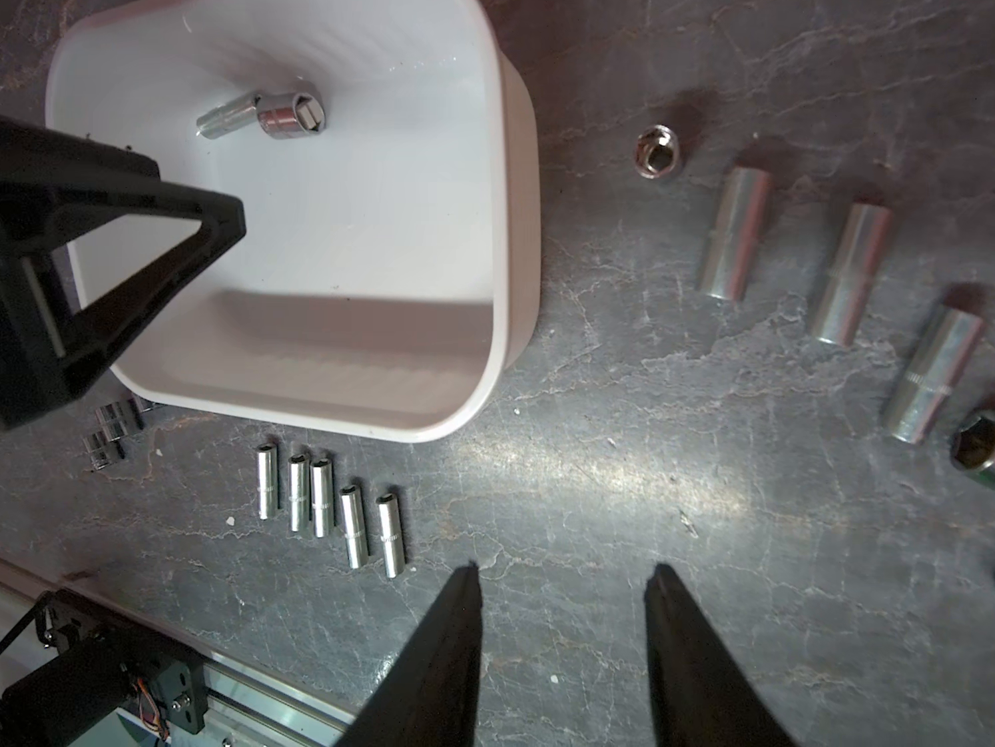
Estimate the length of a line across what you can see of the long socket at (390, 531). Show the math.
True span ≈ 4.8 cm
Edge pixels: (386, 494), (396, 575)
Apparent span = sqrt((396 - 386)^2 + (575 - 494)^2) = 82 px
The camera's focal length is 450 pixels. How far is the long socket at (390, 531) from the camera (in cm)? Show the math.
Distance from the camera = focal length * true span / apparent span = 450 * 4.8 / 82 = 26.3 cm
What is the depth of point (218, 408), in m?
0.206
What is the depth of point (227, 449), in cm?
31.7
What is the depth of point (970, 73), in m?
0.153
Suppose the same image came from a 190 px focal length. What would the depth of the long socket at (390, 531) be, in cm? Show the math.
Distance from the camera = focal length * true span / apparent span = 190 * 4.8 / 82 = 11.1 cm
